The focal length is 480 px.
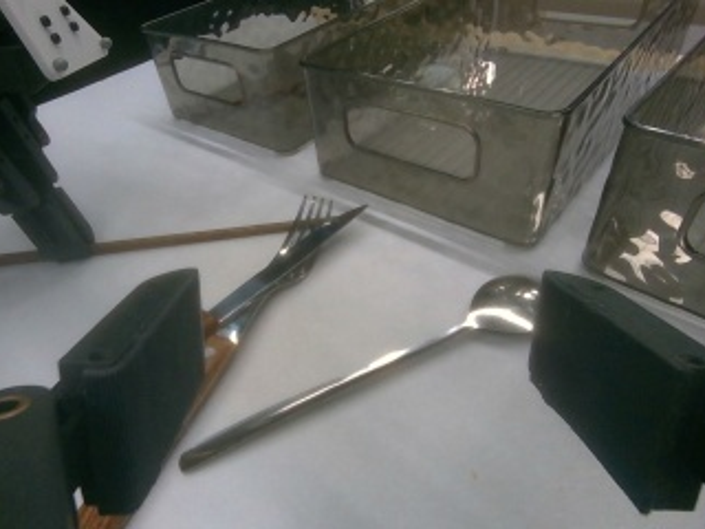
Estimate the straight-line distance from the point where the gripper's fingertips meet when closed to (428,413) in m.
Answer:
0.100

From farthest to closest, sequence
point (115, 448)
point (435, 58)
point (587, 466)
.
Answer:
1. point (435, 58)
2. point (587, 466)
3. point (115, 448)

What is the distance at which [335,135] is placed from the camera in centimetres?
29.3

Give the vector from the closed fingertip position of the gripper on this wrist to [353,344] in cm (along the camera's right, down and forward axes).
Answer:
(-0.2, 3.0, 10.7)

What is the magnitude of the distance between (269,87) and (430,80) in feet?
0.498

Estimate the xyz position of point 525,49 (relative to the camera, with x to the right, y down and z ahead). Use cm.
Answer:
(15.9, -19.8, 45.0)

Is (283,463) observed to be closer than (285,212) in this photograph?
Yes

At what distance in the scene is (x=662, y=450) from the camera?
7.2cm

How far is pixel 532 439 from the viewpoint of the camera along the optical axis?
18.1 centimetres

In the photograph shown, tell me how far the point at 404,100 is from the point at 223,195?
14.2 cm

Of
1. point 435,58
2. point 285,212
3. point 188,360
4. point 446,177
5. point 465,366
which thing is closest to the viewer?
point 188,360

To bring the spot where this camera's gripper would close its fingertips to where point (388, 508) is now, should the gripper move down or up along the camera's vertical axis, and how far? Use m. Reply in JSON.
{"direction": "down", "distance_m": 0.078}

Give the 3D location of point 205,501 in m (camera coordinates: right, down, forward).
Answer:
(-0.054, 0.087, 0.172)

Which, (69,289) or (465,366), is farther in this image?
(69,289)

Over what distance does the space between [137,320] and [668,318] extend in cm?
22.2

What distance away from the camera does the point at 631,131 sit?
18.9 cm

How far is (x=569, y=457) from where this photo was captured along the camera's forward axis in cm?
17.6

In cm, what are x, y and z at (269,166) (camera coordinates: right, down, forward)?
(-6.0, -7.1, 34.3)

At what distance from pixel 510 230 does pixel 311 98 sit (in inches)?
5.42

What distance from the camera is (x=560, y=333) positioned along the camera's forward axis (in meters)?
0.093

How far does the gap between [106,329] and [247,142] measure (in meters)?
0.320

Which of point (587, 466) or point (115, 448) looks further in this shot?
point (587, 466)

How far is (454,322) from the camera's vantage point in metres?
0.226

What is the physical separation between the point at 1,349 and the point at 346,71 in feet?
0.757

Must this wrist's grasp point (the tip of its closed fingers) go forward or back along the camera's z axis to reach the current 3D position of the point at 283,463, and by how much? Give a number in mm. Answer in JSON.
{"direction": "forward", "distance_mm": 68}

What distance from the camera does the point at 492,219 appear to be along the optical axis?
0.254m

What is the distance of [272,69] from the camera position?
306 mm
